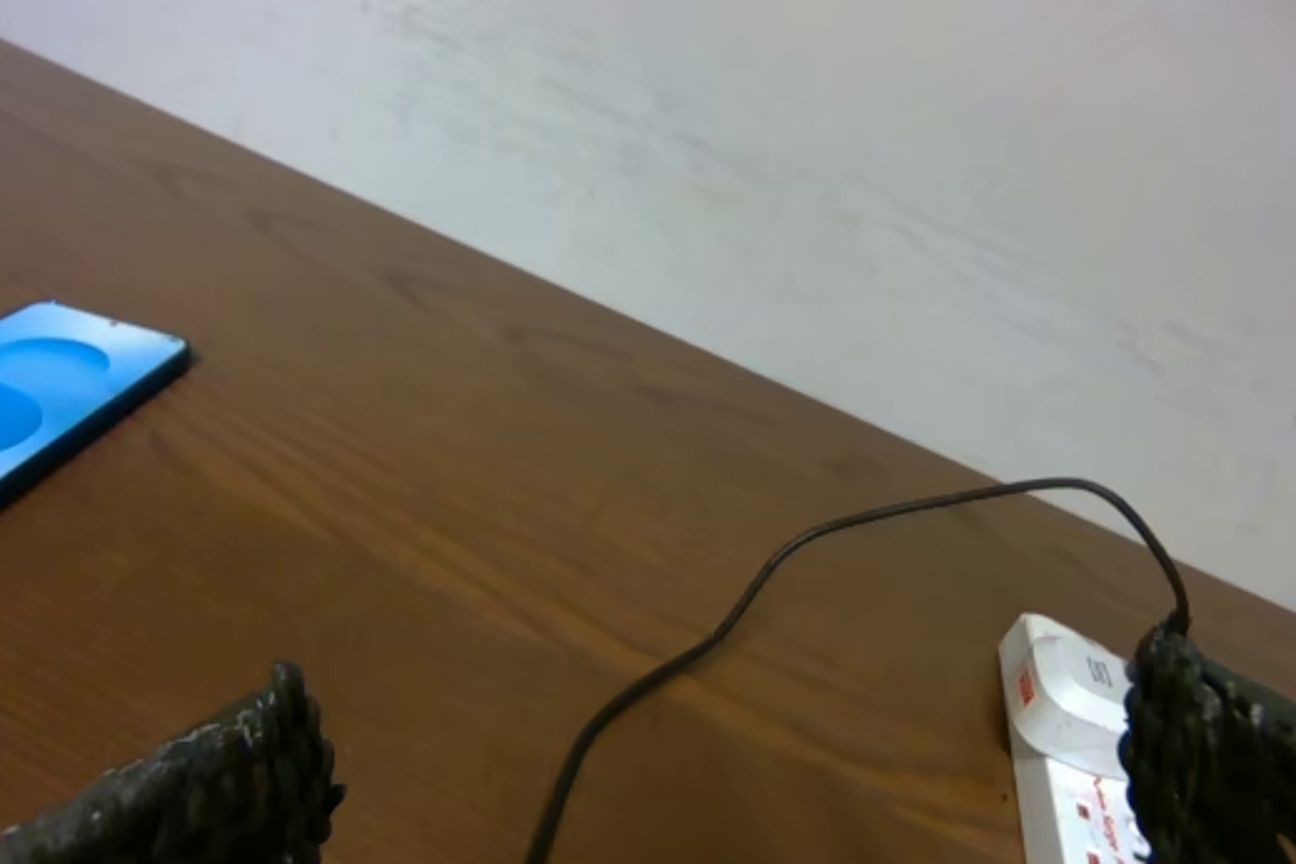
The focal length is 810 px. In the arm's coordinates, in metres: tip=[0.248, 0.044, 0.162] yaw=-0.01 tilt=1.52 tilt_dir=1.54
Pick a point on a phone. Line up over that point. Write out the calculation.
Phone: at (46, 375)
Going straight down, the gripper lands: below the image
Offset right in the image ≈ -0.251 m
Offset up in the image ≈ 0.251 m
Image right, in the arm's axes = (cos(yaw), sin(yaw)) = (cos(-0.01), sin(-0.01)) = (1.000, -0.010)
Image up, in the arm's axes = (-sin(yaw), cos(yaw)) = (0.010, 1.000)
Move = offset right * image right + offset up * image up = -0.251 * (1.000, -0.010) + 0.251 * (0.010, 1.000) = (-0.248, 0.254) m
New position = tip + move = (0.248, 0.044) + (-0.248, 0.254) = (0.000, 0.298) m
Length of the move = sqrt((-0.248)^2 + 0.254^2) = 0.355 m
Lined up before the move (within 0.02 m)? 0.355 >= 0.02, so no
